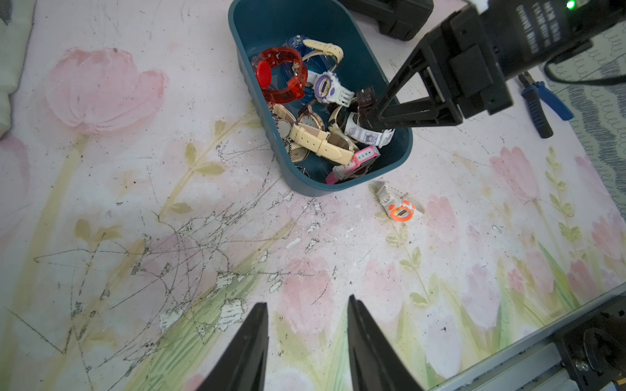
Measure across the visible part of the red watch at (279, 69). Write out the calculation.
Physical span ≈ 7.0 cm
Edge pixels: (272, 47), (291, 101)
Span in pixels = √((291 - 272)² + (101 - 47)²) = 57 px
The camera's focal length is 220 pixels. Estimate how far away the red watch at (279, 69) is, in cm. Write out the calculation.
Distance = focal length · physical span / span in pixels = 220 · 7.0 / 57 = 27.0 cm
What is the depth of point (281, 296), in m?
0.230
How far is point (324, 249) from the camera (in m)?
0.257
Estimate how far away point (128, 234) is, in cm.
21.0
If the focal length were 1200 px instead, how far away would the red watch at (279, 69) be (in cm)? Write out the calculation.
Distance = focal length · physical span / span in pixels = 1200 · 7.0 / 57 = 147.4 cm
